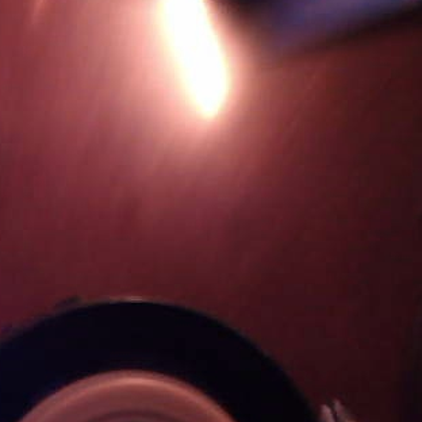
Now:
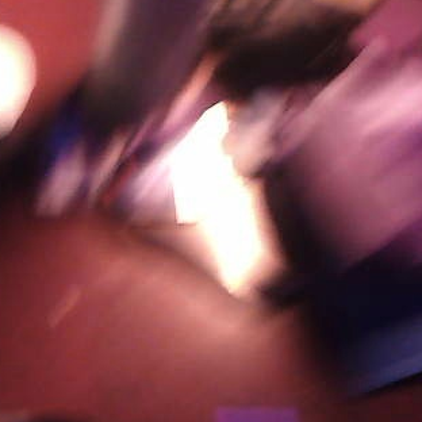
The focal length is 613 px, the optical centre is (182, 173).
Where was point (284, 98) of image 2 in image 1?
out of view
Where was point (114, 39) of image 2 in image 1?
out of view
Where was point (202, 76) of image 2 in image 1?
out of view
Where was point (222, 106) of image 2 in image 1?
out of view
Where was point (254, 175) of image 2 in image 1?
out of view
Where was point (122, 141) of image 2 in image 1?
out of view
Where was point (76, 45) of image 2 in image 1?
out of view
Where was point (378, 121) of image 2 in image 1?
out of view
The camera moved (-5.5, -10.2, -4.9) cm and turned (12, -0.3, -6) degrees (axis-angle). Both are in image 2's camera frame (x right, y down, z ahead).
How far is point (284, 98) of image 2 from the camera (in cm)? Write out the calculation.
In image 1: out of view, so can't triangulate
Depth ≈ 43.8 cm
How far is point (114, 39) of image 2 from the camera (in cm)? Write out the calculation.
In image 1: out of view, so can't triangulate
Depth ≈ 36.1 cm
